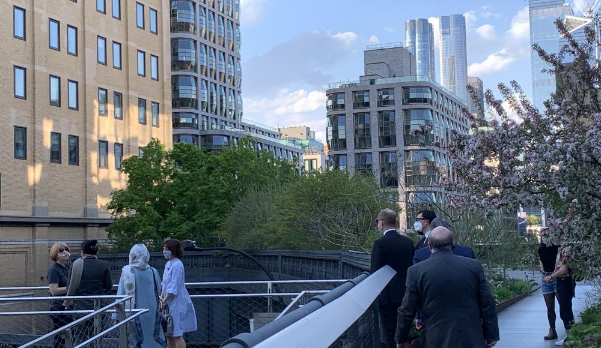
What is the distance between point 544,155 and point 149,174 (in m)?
40.9

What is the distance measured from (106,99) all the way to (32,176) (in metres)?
9.44

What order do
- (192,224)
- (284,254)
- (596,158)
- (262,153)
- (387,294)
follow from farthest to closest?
(262,153) → (192,224) → (284,254) → (596,158) → (387,294)

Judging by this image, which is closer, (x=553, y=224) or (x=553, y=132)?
(x=553, y=224)

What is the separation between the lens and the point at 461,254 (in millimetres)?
8250

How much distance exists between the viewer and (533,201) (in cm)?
1354

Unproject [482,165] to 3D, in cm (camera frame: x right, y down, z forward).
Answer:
(345, -15, 1505)

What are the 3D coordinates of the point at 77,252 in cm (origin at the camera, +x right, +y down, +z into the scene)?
(-1454, 512, 5178)

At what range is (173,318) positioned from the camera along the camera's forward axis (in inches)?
484

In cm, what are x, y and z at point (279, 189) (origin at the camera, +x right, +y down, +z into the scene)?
(-115, 88, 4400)

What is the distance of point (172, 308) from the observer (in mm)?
12250

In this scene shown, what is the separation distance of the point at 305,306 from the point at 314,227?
1138 inches

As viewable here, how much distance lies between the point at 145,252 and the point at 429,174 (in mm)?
16654

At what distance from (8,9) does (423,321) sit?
46279 mm

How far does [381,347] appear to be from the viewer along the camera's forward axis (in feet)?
28.1

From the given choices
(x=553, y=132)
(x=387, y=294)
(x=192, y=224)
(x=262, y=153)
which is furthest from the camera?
(x=262, y=153)

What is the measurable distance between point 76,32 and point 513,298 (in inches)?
1470

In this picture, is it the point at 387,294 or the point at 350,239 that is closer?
the point at 387,294

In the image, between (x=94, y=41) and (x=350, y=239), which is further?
(x=94, y=41)

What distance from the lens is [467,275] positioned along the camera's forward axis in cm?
672

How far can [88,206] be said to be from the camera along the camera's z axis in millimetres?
53875

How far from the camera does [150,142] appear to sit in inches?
2078

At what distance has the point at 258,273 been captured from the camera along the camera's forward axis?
33938 millimetres
